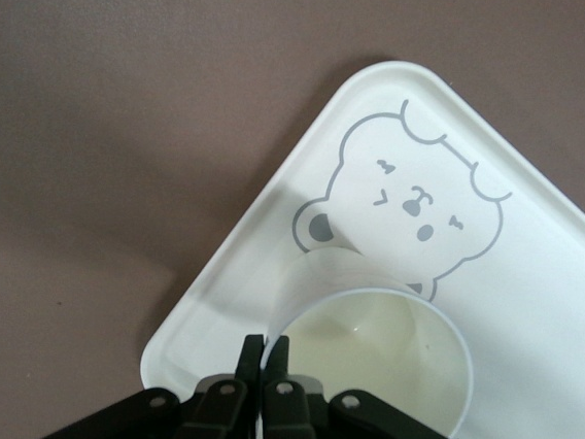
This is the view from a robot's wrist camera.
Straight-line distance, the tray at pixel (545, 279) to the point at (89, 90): 25.9 cm.
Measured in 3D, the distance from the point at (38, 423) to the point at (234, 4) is 25.2 cm.
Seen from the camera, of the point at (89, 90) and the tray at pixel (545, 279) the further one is the tray at pixel (545, 279).
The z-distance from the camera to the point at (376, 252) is 21.3 cm.
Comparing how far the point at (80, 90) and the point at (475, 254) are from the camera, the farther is the point at (475, 254).
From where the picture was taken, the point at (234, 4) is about 17.6 cm away.
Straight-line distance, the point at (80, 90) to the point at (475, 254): 21.5 cm.
